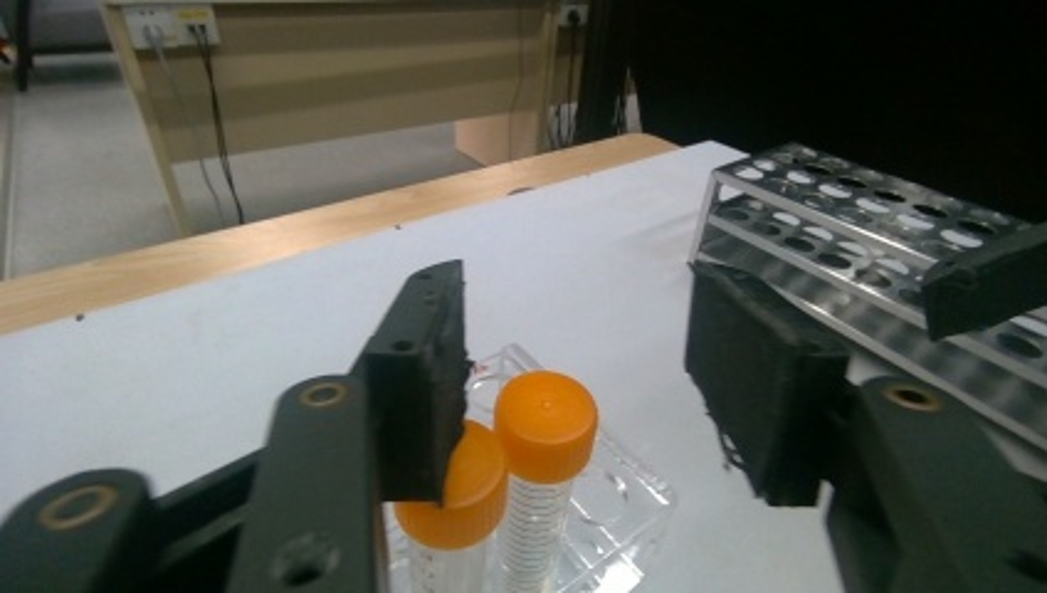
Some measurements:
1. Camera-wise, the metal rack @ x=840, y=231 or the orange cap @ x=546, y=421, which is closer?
The orange cap
